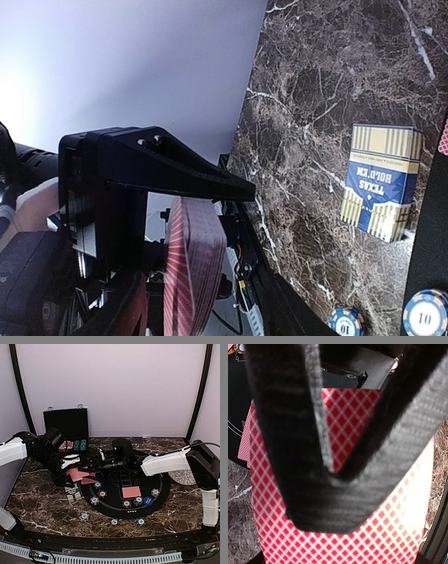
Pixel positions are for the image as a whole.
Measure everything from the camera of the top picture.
**hmm, the blue-and-cream box at pixel <382, 182>... left of my hand or right?
(A) left (B) right**
(B) right

**Quick check: fingertips to the blue-and-cream box at pixel <382, 182>, along the approach axis, how far?
(A) 4 centimeters (B) 8 centimeters**
(B) 8 centimeters

